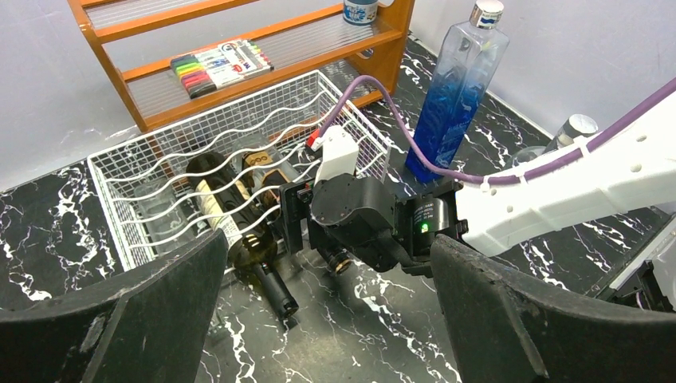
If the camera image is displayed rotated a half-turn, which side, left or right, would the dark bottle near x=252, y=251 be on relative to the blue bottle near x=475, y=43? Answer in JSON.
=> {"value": "right"}
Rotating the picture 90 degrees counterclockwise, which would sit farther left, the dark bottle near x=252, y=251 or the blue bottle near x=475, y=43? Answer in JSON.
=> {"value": "the blue bottle"}
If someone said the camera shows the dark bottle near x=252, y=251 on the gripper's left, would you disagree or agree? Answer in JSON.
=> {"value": "agree"}
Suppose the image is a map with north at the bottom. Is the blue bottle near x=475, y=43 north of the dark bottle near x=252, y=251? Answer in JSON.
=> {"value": "no"}
